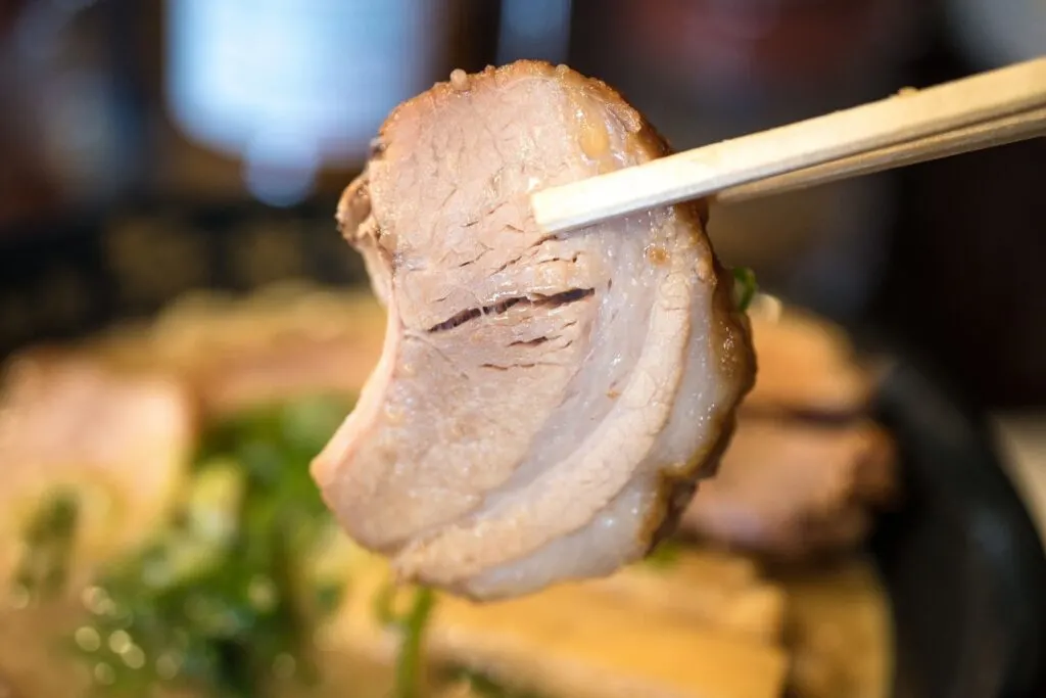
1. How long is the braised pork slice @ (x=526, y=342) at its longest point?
7.5 centimeters
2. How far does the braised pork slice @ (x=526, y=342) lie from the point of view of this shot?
20.3 centimeters
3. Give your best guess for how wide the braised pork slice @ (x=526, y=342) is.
5.2 centimeters
